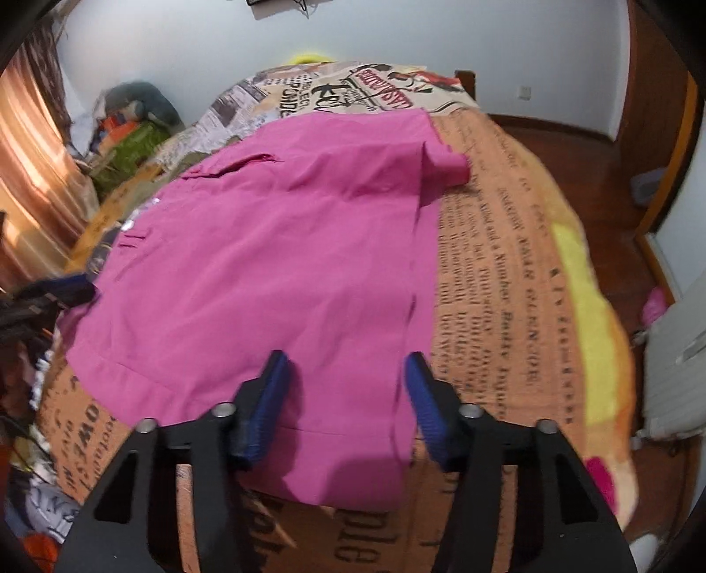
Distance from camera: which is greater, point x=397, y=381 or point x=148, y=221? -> point x=148, y=221
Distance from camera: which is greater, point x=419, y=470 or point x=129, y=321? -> point x=129, y=321
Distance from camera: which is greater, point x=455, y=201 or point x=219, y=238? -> point x=455, y=201
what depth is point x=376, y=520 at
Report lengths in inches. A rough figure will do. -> about 3 inches
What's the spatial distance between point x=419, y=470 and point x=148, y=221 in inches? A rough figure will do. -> about 12 inches
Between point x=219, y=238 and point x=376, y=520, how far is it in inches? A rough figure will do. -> about 8 inches
